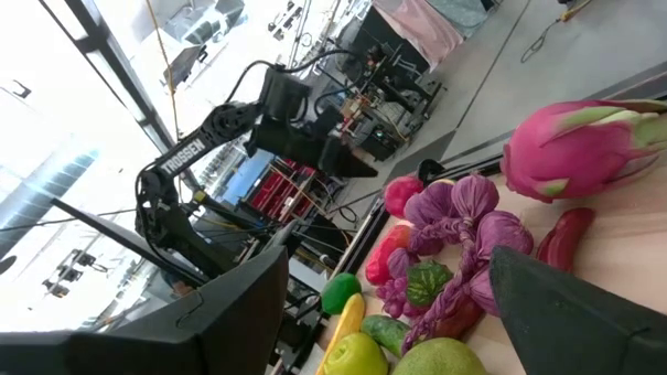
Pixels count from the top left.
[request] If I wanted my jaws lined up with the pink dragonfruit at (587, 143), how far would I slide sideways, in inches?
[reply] That's 6.3 inches right.
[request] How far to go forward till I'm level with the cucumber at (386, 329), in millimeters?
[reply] About 254 millimeters along the axis.
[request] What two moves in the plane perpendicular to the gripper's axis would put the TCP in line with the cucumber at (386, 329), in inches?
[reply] Go 1.0 inches right and 9.6 inches down.
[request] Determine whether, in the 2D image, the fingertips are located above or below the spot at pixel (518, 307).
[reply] The fingertips appear above the spot at pixel (518, 307) in the 2D image.
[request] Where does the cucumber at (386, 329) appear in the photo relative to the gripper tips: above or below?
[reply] The cucumber at (386, 329) appears below the gripper tips in the photo.
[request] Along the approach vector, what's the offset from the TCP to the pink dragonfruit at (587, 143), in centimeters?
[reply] That'd be 16.7 centimeters.
